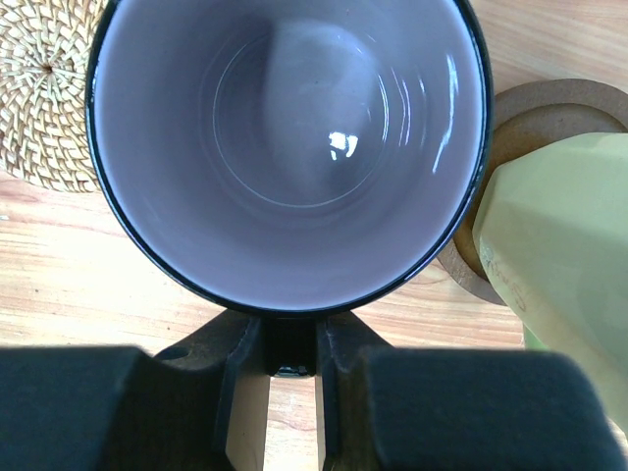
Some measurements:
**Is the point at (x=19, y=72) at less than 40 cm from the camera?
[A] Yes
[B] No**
[A]

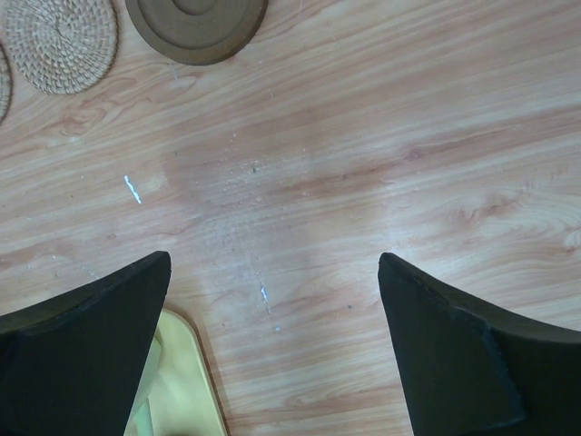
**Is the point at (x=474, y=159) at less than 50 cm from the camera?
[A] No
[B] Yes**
[B]

